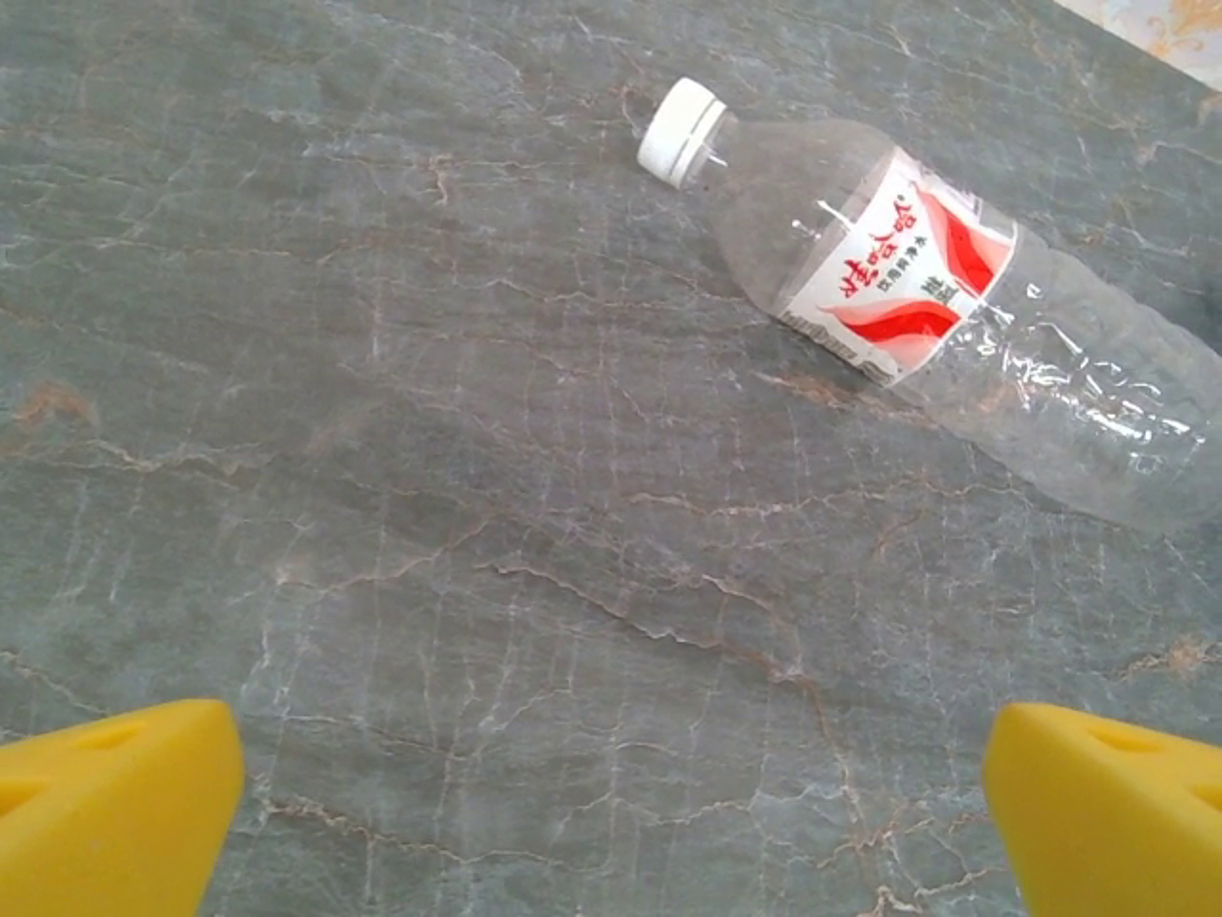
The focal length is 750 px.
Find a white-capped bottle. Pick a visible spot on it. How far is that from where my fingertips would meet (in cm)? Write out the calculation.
Where the fingertips would meet: at (611, 738), depth ≈ 9.4 cm
White-capped bottle: at (986, 325), depth ≈ 23.1 cm
Ahead = object depth - fingertip depth = 23.1 - 9.4 = 13.7 cm
Right of the fingertips ≈ 11.8 cm
Down from the fingertips ≈ -7.6 cm
Straight-line distance = sqrt(ahead^2 + right^2 + down^2) = sqrt(13.7^2 + 11.8^2 + (-7.6)^2) = 19.6 cm
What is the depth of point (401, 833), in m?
0.191
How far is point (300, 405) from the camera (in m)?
0.225
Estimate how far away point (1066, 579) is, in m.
0.270
